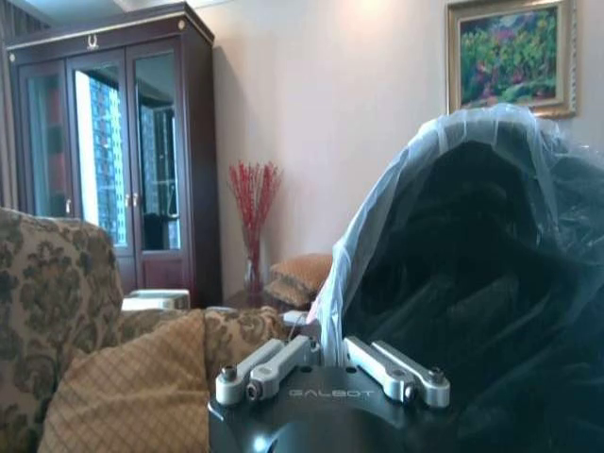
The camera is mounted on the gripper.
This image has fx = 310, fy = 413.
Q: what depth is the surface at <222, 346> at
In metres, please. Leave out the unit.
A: 0.99
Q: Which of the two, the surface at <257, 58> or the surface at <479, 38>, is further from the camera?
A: surface at <257, 58>
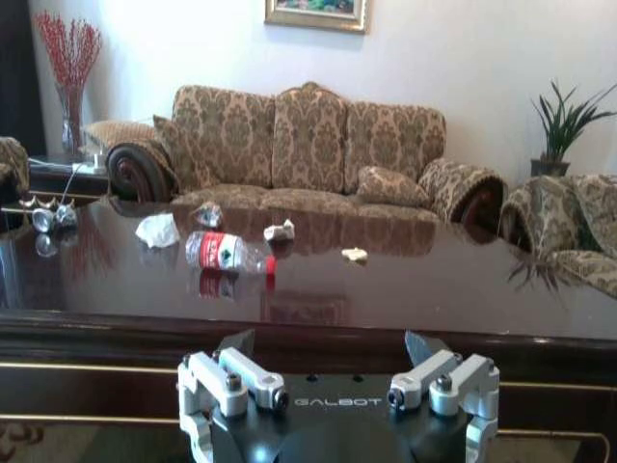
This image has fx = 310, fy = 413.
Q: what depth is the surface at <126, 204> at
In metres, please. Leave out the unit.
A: 1.25
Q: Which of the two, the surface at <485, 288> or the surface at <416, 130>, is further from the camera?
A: surface at <416, 130>
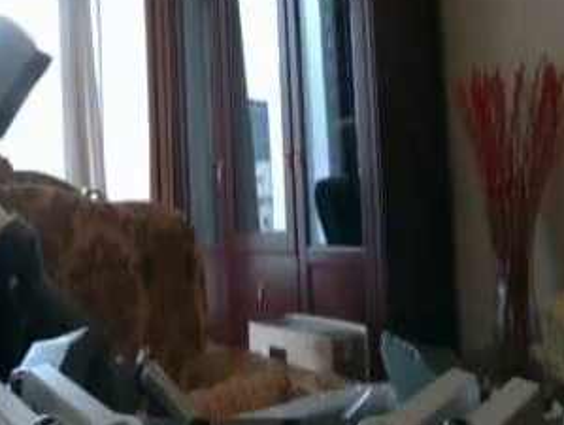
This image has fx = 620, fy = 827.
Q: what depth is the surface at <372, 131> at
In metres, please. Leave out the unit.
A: 2.31
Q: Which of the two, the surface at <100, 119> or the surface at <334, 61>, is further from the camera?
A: surface at <100, 119>
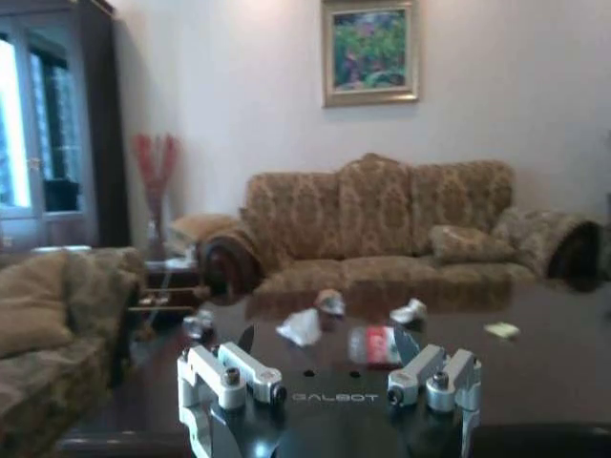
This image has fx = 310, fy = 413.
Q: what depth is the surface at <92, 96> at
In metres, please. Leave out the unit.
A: 2.40
